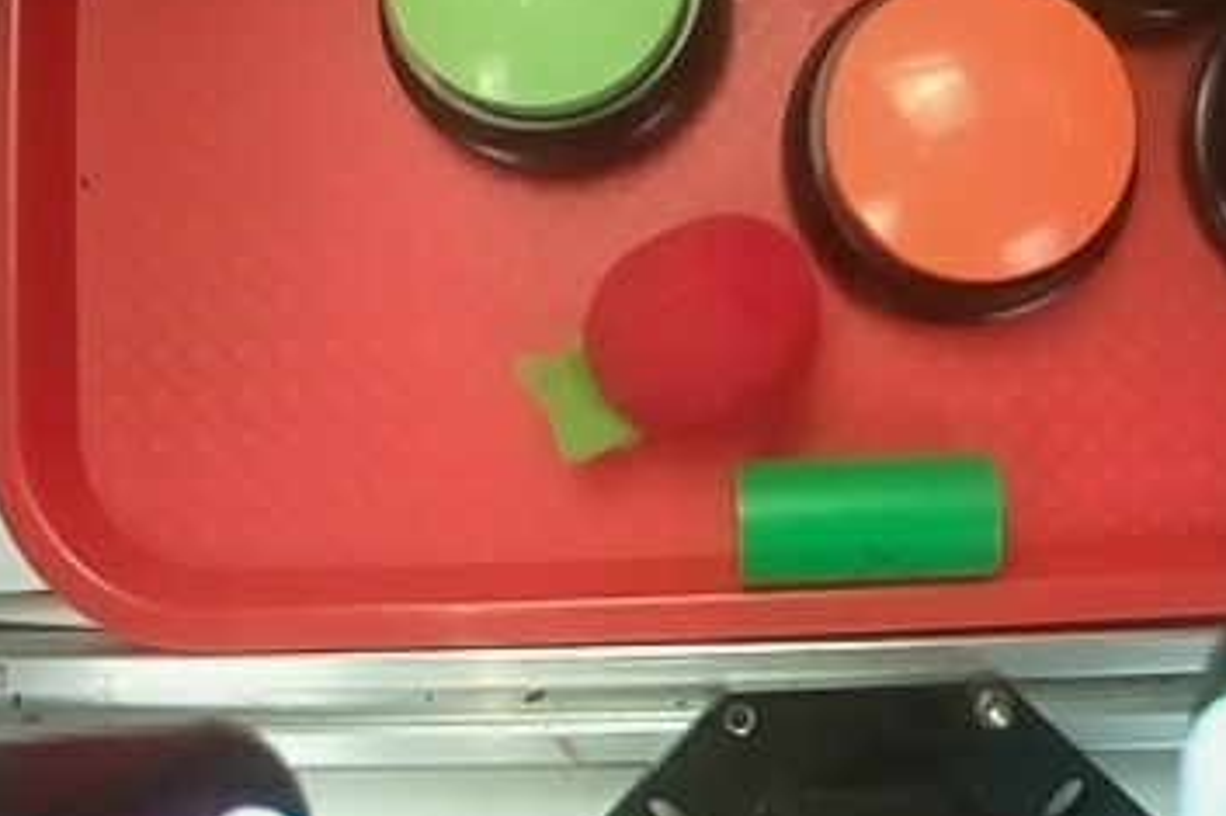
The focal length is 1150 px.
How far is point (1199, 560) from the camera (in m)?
0.282
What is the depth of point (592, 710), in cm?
27.5
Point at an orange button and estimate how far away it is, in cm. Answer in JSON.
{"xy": [967, 137], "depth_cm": 25.4}
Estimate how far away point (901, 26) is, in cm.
25.5
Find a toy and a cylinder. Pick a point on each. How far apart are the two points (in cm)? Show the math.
Toy: pixel (706, 317), depth ≈ 24.8 cm
Cylinder: pixel (870, 519), depth ≈ 26.5 cm
Gap in the image plane ≈ 5.8 cm
Depth gap = 26.5 - 24.8 = 1.7 cm
Total distance = √(gap in the image plane² + depth gap²) = √(5.8² + 1.7²) = 6.0 cm
